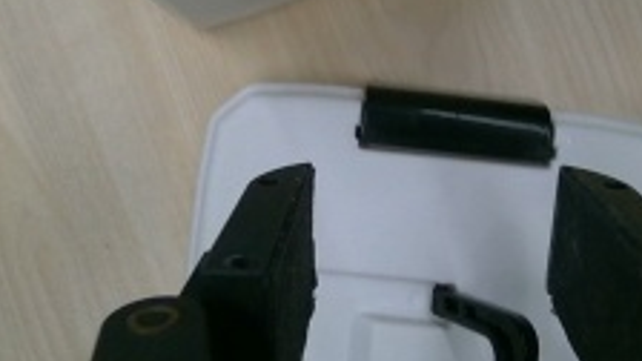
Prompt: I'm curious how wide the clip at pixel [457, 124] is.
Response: 21mm

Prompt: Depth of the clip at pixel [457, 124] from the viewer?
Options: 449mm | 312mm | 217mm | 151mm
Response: 217mm

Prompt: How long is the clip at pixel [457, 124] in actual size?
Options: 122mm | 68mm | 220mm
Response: 68mm

